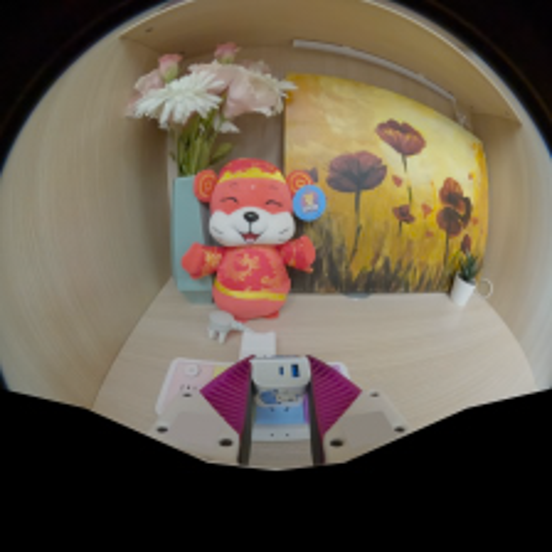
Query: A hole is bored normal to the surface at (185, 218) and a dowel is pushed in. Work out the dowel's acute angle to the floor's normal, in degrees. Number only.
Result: 82
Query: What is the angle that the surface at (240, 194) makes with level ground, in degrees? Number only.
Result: 57
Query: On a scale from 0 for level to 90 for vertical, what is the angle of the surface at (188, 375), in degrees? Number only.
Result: 6
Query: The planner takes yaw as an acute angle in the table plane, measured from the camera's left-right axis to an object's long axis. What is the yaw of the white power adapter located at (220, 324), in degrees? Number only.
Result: 30
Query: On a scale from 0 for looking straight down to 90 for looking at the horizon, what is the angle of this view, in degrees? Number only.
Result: 60
